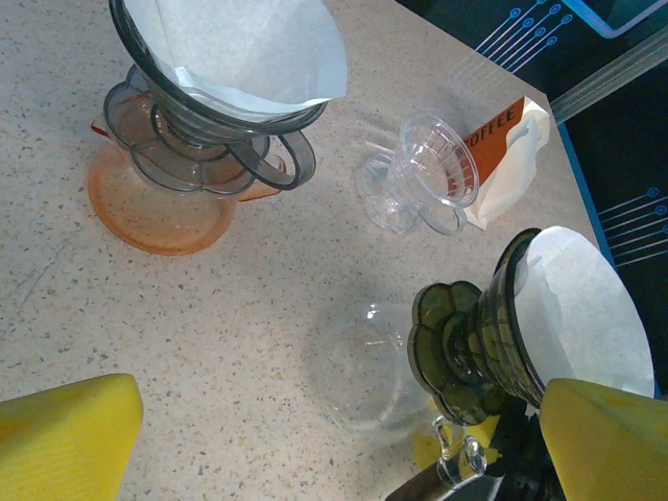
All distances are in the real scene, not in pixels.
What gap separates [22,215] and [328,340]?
23.8 centimetres

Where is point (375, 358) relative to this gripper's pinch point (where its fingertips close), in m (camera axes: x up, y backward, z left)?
(-0.065, -0.277, -0.036)

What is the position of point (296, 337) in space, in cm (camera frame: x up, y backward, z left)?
(-7.2, -33.5, 3.0)

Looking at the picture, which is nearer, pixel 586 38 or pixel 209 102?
pixel 209 102

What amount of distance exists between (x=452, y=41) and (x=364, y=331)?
584 millimetres

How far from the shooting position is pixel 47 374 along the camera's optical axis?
236 millimetres

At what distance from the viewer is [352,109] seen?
484mm

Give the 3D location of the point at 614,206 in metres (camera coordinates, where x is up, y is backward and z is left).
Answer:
(0.086, -0.785, -0.548)

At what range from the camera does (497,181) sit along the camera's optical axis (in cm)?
50.1

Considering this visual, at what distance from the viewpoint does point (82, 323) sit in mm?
255

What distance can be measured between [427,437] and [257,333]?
0.153 meters

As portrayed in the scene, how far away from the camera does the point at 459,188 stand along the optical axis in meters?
0.427

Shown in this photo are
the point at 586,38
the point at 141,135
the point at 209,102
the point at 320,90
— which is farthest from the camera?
the point at 586,38

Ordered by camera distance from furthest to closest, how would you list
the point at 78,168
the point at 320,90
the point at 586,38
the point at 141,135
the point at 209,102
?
the point at 586,38, the point at 78,168, the point at 141,135, the point at 320,90, the point at 209,102

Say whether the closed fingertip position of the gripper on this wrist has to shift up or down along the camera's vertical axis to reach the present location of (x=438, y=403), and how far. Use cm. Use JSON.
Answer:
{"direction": "down", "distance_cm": 6.3}

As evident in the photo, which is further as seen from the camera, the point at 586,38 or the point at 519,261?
the point at 586,38

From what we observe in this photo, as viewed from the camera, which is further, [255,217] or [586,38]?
[586,38]

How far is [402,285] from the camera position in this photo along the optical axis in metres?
0.423

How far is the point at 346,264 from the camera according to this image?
1.283 feet

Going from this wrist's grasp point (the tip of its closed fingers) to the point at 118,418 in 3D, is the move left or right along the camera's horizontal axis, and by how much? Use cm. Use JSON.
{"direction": "left", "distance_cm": 4.7}

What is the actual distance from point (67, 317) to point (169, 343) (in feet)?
0.211

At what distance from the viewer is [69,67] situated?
1.022 ft

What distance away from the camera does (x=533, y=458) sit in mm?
270

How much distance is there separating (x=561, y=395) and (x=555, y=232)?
15.3 centimetres

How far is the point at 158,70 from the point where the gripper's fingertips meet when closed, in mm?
147

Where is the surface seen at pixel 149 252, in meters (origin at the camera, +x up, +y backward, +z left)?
(-0.002, -0.291, 0.132)

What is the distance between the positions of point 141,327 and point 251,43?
193 millimetres
